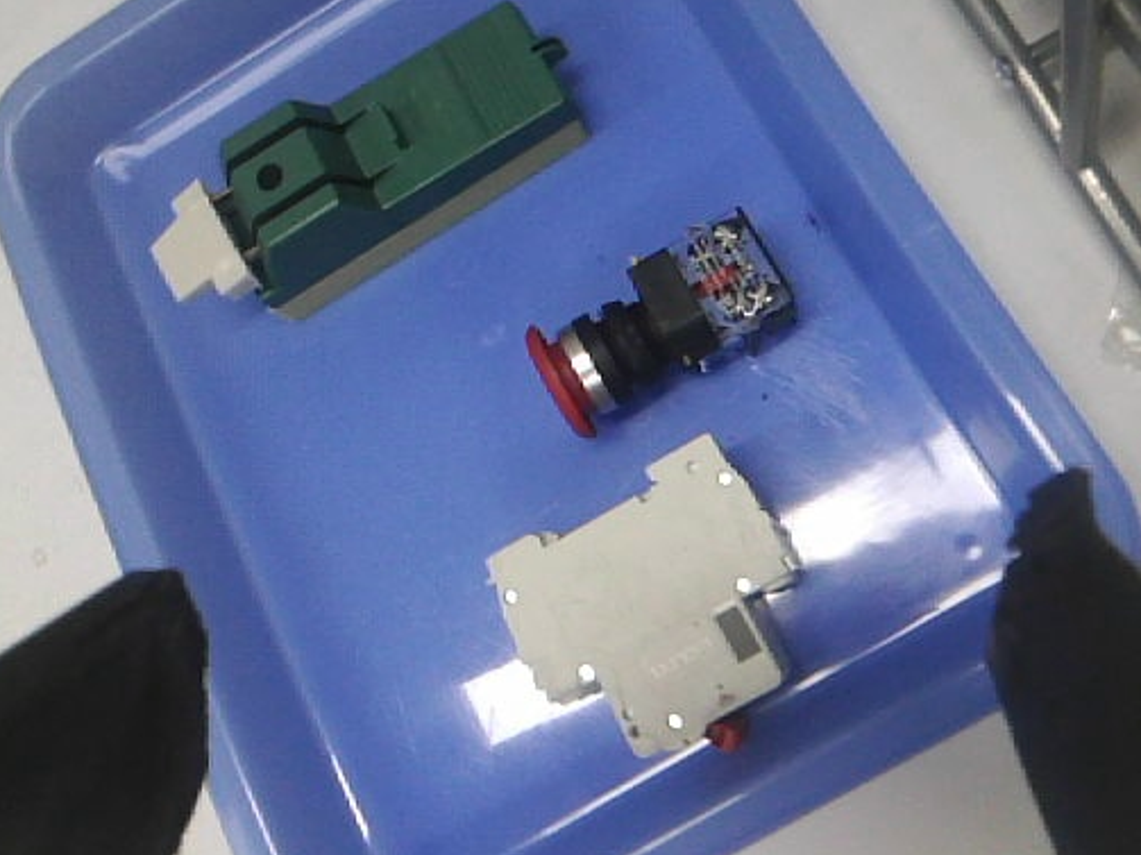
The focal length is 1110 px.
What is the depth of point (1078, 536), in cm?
9.4
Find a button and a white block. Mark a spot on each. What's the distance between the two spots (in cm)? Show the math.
Button: at (654, 332), depth ≈ 31.7 cm
White block: at (643, 622), depth ≈ 29.4 cm
Offset in the image plane ≈ 7.8 cm
Depth offset = 31.7 − 29.4 = 2.3 cm
Total distance = √(offset in the image plane² + depth offset²) = √(7.8² + 2.3²) = 8.1 cm
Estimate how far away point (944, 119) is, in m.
0.344
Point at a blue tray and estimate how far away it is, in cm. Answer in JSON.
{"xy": [78, 155], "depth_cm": 40.1}
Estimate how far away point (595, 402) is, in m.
0.318
